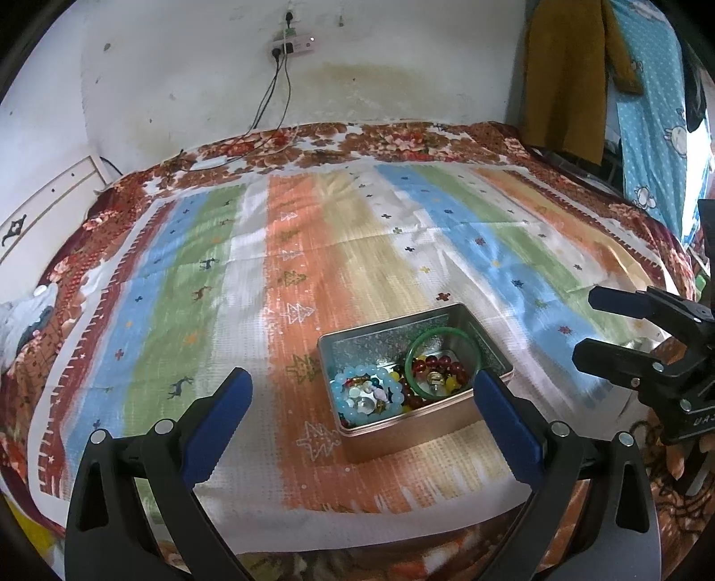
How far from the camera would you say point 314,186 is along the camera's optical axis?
2.104 ft

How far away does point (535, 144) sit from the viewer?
950 millimetres

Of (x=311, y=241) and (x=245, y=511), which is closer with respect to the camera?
(x=245, y=511)

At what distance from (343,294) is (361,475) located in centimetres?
22.5

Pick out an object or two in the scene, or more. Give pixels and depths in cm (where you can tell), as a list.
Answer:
- bangle (443,362)
- cloth (340,250): 43.3 cm
- beaded bracelet (367,396)
- wall (188,72)
- tin (416,389): 23.8 cm
- bed (402,139): 93.8 cm

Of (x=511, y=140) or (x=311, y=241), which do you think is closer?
(x=311, y=241)

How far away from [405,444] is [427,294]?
21.1cm

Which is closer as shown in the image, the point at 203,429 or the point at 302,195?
the point at 203,429

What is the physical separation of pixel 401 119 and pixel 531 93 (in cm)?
64.3

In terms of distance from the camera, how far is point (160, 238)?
0.483 meters

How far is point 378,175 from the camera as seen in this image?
2.302 ft

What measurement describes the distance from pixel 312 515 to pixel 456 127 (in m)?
1.368

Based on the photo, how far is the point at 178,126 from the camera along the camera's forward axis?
0.775 m

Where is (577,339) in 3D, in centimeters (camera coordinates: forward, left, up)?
(28.4, -29.0, -6.0)

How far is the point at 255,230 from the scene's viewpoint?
1.596ft

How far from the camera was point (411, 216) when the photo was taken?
20.34 inches

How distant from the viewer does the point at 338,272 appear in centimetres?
39.3

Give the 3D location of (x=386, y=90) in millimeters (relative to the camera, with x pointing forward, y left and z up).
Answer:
(930, -103, 871)
